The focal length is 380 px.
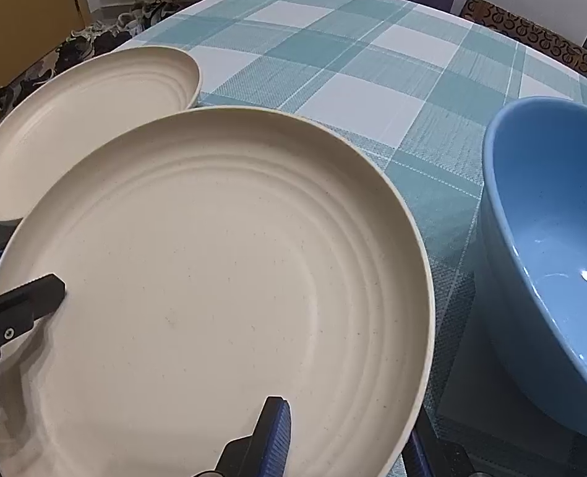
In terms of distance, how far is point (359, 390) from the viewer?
4.75 inches

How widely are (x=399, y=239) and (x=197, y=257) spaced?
0.280 feet

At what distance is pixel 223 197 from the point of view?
17.5 cm

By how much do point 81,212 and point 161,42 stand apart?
276 millimetres

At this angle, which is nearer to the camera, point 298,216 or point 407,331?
point 407,331

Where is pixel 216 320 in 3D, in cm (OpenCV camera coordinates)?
(-3.1, 3.2, 14.8)

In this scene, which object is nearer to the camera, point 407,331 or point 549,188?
point 407,331

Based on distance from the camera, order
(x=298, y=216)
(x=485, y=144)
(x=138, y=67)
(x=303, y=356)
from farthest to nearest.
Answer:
1. (x=138, y=67)
2. (x=298, y=216)
3. (x=303, y=356)
4. (x=485, y=144)

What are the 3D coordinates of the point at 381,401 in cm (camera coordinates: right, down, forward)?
(2.8, 5.2, 11.3)

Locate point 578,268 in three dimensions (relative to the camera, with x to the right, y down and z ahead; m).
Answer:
(0.161, 0.009, 0.172)

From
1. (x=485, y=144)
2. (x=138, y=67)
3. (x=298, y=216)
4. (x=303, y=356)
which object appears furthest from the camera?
(x=138, y=67)

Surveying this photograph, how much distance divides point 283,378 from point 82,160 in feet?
0.472

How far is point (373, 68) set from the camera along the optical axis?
1.016 feet

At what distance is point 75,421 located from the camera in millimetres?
132

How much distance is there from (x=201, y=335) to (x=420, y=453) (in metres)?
0.097

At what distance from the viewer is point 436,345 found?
0.540ft

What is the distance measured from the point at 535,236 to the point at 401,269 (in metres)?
0.107

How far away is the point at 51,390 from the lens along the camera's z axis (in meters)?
0.138

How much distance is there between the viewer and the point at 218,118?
7.03 inches

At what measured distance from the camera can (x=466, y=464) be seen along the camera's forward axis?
72mm

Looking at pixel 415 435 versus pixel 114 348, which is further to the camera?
pixel 114 348

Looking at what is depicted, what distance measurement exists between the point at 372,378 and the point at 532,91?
0.352 m

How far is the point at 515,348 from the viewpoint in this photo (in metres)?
0.102
